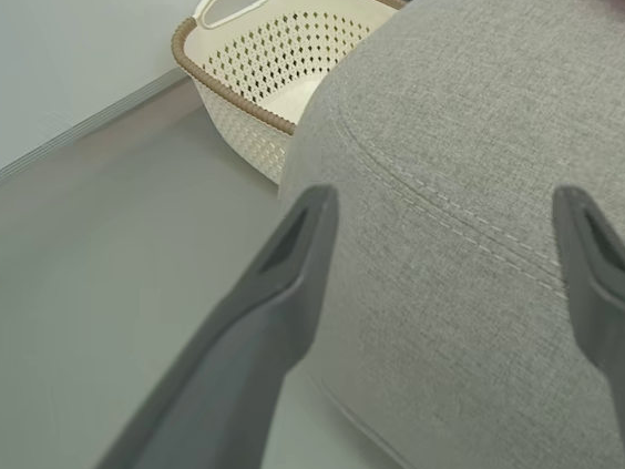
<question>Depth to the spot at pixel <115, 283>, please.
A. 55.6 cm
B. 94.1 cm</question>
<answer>A</answer>
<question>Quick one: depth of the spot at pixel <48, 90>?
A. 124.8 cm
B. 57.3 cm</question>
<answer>B</answer>
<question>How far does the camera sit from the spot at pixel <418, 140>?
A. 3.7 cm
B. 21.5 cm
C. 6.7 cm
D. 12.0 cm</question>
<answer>B</answer>
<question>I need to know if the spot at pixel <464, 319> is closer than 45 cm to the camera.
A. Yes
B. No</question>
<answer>A</answer>
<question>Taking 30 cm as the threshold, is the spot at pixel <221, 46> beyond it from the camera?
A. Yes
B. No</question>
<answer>A</answer>
